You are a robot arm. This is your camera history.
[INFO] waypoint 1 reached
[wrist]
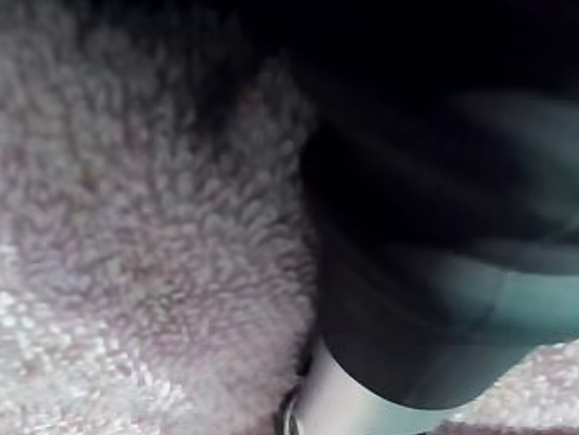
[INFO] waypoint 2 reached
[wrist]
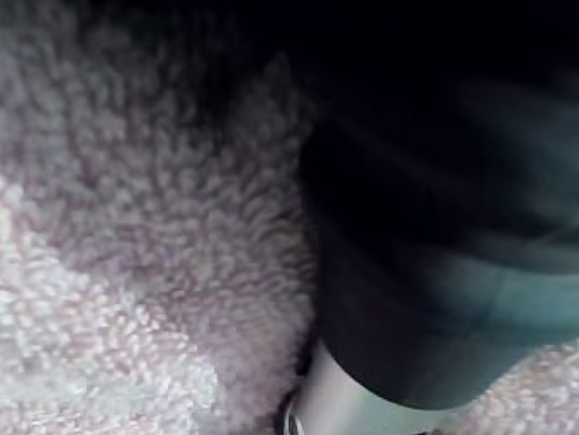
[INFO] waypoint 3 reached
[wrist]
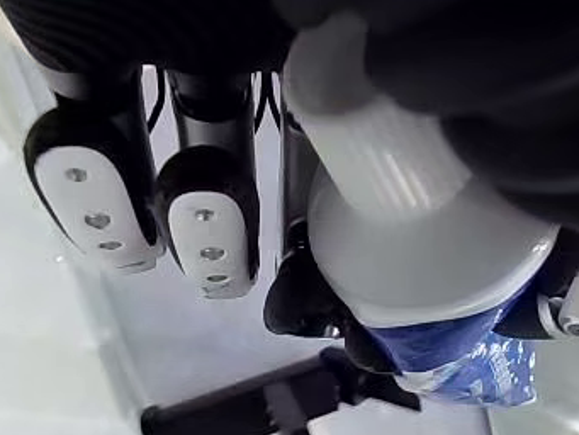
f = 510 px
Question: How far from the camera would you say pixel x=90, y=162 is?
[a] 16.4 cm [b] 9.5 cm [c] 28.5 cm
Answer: b

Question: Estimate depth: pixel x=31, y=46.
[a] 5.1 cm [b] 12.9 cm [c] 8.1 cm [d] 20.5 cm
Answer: c

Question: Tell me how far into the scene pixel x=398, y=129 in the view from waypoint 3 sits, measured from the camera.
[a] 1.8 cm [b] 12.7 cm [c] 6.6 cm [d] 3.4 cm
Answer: c

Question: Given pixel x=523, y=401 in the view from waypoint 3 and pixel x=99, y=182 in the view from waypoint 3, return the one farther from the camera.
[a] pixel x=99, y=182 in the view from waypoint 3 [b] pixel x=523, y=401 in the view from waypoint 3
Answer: b

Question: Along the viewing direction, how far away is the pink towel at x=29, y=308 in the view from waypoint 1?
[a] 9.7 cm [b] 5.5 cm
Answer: a

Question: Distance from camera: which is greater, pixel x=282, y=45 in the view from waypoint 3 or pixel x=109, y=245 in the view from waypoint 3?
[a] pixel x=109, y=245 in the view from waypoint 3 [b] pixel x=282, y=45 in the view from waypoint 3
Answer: a

